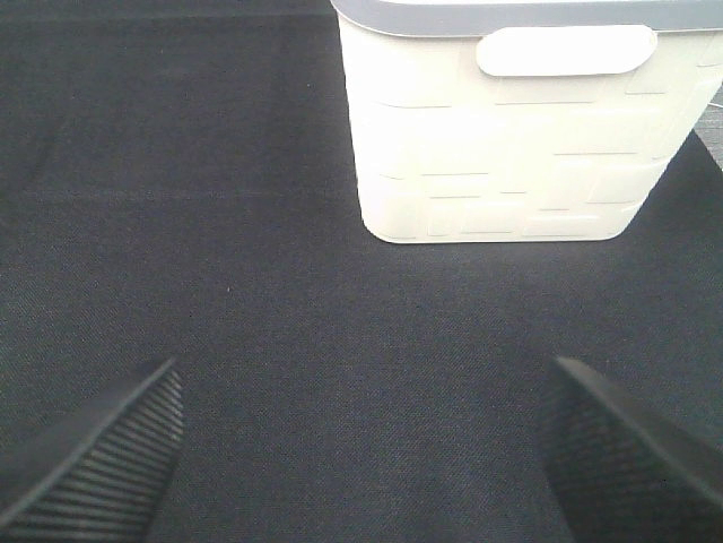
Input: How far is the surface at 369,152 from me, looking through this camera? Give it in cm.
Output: 37.6
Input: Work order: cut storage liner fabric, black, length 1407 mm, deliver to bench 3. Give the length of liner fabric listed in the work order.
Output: 1407 mm
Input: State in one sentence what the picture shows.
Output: The picture shows a robot gripper's view of a dark cloth surface with a cream-white plastic container standing on it.
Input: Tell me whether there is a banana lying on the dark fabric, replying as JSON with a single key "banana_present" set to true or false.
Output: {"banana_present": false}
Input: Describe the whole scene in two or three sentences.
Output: A cream-white plastic container with a grey rim and a molded pattern of lines on its side stands on a dark fabric surface, toward the upper right. Two dark, ridged gripper fingers reach in from the lower corners. The fabric between them is empty.
